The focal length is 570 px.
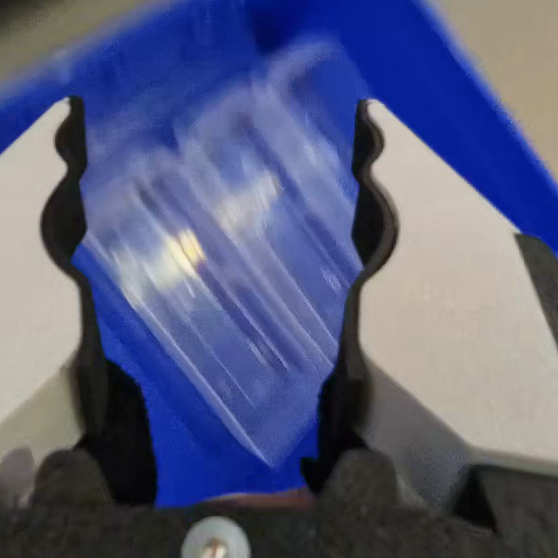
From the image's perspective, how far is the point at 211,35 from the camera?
29.4 cm

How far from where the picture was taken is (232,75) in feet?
1.083

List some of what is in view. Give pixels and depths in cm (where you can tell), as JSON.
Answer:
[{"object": "blue box", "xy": [415, 68], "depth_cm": 29.9}, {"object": "clear plastic drawer", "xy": [223, 238]}]

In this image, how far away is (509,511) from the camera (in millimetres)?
65

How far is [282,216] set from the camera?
1.118ft
